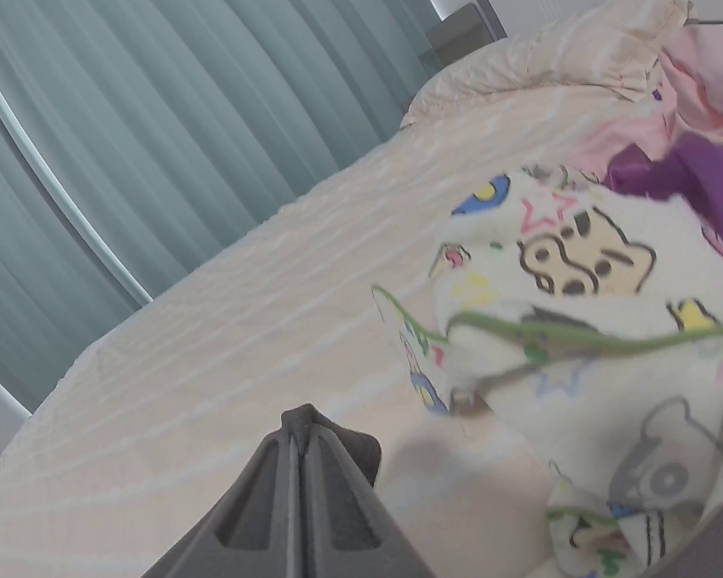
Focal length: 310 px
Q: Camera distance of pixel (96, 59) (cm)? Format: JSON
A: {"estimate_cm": 73.5}
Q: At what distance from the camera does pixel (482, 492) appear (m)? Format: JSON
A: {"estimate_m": 0.126}
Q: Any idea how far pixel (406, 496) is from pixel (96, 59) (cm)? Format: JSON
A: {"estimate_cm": 158.2}
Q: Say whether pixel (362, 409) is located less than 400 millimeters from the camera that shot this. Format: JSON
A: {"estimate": true}
